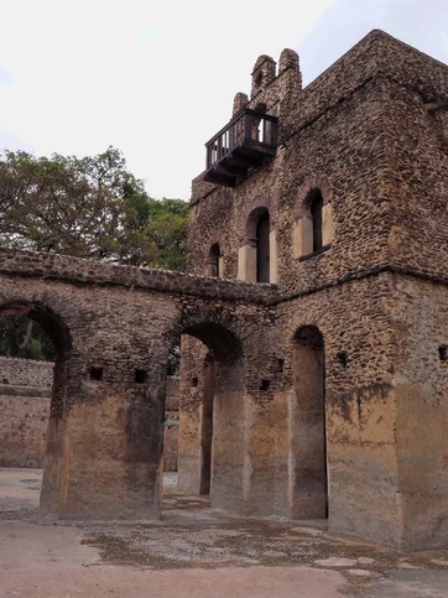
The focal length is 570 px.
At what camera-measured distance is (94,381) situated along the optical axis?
443 inches

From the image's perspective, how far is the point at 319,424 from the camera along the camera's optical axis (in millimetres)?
12790

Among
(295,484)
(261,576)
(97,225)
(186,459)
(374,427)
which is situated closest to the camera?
(261,576)

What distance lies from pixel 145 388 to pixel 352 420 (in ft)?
13.5

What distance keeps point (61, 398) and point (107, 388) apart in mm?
1118

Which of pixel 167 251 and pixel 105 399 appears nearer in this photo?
pixel 105 399

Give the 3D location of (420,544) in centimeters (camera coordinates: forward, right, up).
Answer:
(961, 327, -408)

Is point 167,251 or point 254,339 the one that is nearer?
point 254,339

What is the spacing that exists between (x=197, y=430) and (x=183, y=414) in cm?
84

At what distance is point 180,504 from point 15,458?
1026 cm

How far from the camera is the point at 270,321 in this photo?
13422mm

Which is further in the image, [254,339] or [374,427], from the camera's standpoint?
[254,339]

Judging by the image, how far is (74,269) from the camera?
11.5 metres

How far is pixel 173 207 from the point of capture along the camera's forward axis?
3068 centimetres

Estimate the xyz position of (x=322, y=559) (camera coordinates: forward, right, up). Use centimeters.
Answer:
(850, 145, -384)

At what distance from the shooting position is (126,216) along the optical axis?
86.5ft

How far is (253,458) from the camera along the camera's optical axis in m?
12.7

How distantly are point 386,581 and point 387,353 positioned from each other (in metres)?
3.96

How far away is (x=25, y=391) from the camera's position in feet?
71.4

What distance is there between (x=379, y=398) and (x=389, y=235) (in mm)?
2969

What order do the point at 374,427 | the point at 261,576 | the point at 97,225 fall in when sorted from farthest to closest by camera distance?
the point at 97,225, the point at 374,427, the point at 261,576

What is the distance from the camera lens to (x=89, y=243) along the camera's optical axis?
2562 cm

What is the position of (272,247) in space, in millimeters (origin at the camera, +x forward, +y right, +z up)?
(14153, 1208, 1288)
